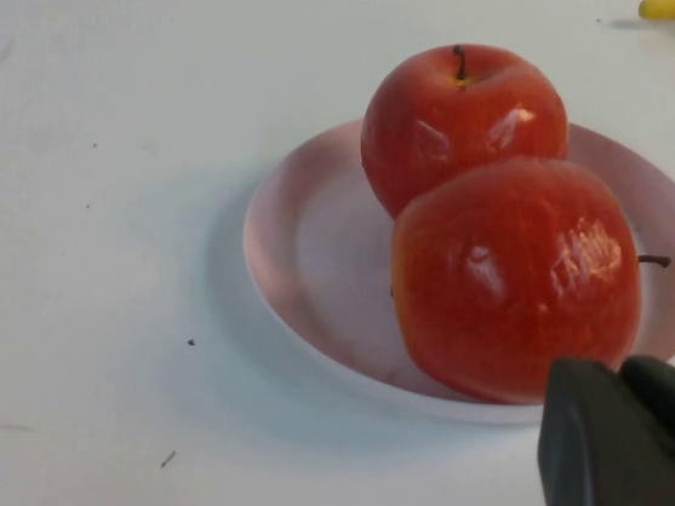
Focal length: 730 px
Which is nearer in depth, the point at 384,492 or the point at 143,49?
The point at 384,492 sits closer.

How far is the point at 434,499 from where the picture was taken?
23.3 cm from the camera.

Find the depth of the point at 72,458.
It's 24.3 cm away.

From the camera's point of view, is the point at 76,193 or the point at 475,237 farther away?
Probably the point at 76,193.

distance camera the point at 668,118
About 39.7 cm.

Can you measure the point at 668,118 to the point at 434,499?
Best guess: 26.5 cm.

